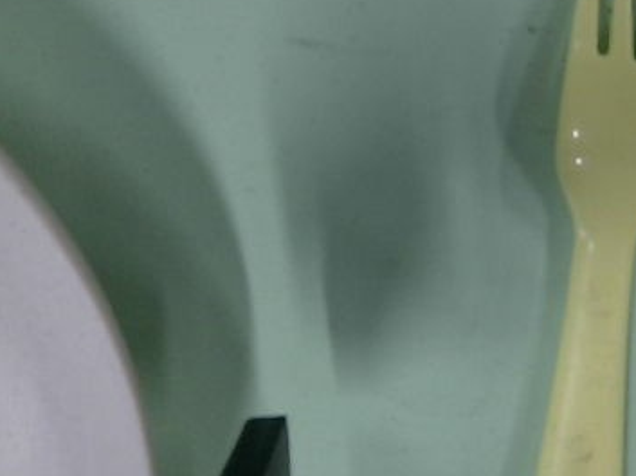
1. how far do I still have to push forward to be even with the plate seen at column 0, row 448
0.006 metres
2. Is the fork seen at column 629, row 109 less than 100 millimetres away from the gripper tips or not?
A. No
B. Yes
B
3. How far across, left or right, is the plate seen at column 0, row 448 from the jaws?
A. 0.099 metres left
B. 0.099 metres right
A
